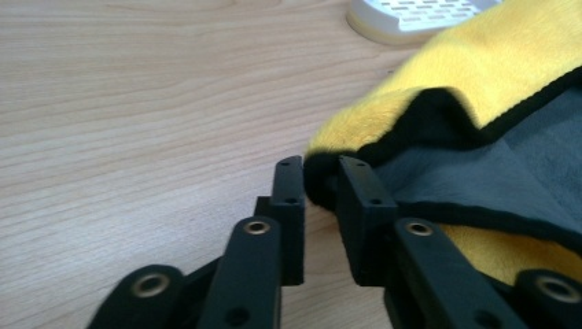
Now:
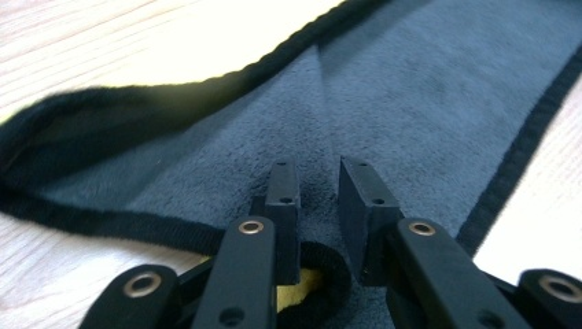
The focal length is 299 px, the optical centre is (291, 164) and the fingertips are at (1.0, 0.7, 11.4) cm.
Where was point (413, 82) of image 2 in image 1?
[555, 178]
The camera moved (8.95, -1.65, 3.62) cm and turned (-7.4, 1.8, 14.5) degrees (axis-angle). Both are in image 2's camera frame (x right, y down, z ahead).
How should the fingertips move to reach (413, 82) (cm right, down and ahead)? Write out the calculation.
Same point in image 1: (555, 178)
Lens distortion: small
Without the rotation = (555, 178) rotated by (7.4, -1.8, -14.5) degrees = (533, 75)
Disparity in x = 533 - 413 = 120 px
Pixels from centre = 533 - 291 = 242 px
Depth = (focal length * move right - pixels from centre * move ahead) / disparity = (299 * 8.95 - 242 * 3.62) / 120 = (2676.05 - 876.04) / 120 = 1800.01 / 120 = 15.0 cm
Right of the camera = (x - centre x) * depth / focal length = (413 - 291) * 15.0 / 299 = 6.1 cm
Down from the camera = (y - centre y) * depth / focal length = (82 - 164) * 15.0 / 299 = -4.1 cm
From the fingertips = (right, down, depth) - fingertips = (6.1, -4.1, 15.0) - (1.0, 0.7, 11.4) = (5.1, -4.8, 3.6) cm
Between the fingers? no
